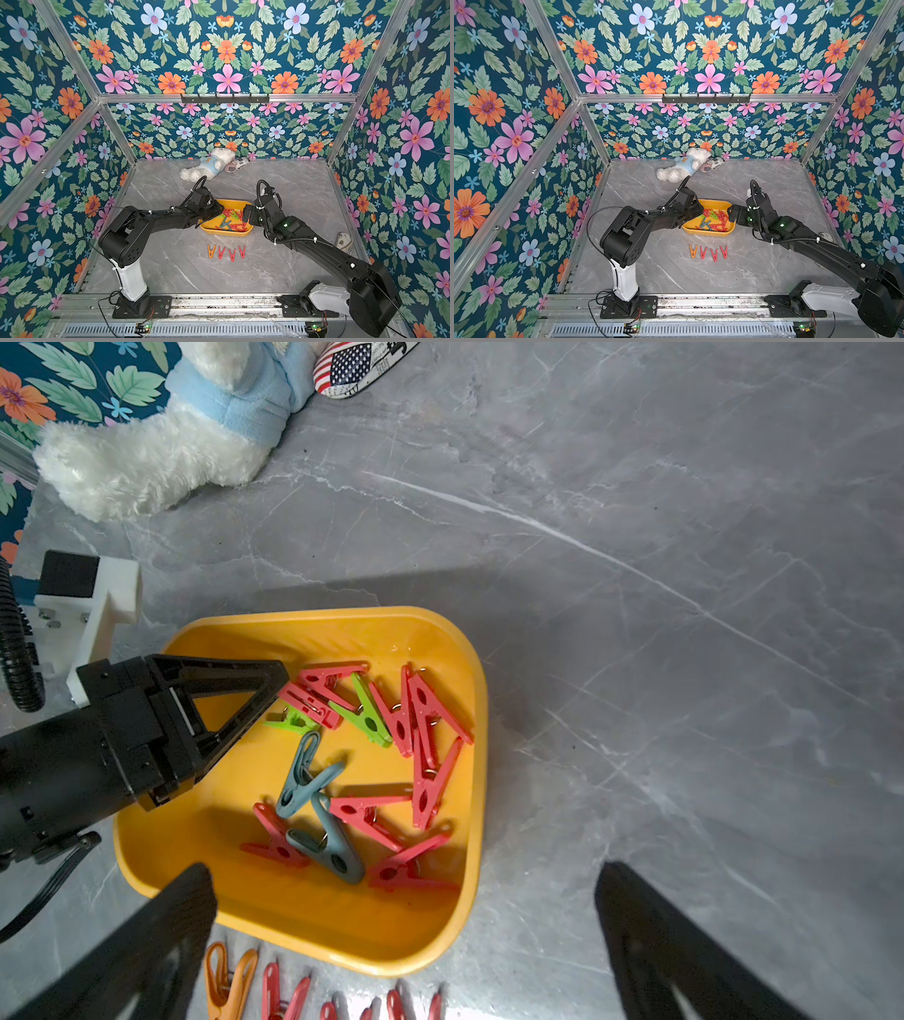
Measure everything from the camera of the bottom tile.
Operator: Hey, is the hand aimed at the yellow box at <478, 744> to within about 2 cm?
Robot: nope
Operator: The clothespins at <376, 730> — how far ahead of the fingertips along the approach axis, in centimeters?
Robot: 15.4 cm ahead.
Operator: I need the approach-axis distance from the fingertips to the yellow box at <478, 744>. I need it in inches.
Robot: Around 3.3 in to go.
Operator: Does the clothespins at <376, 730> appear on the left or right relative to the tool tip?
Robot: Left, that's it.
